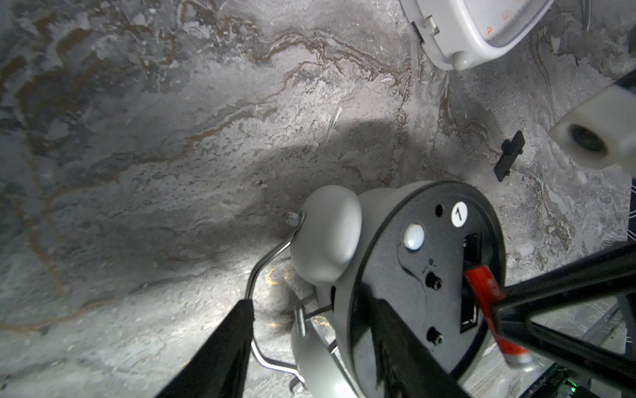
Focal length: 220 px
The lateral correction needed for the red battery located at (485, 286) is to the right.
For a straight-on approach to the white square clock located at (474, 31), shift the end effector 98 mm right and 107 mm up.
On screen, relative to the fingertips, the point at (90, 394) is lower.
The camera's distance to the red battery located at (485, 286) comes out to 125 mm.
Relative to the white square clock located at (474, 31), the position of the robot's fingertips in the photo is lower.
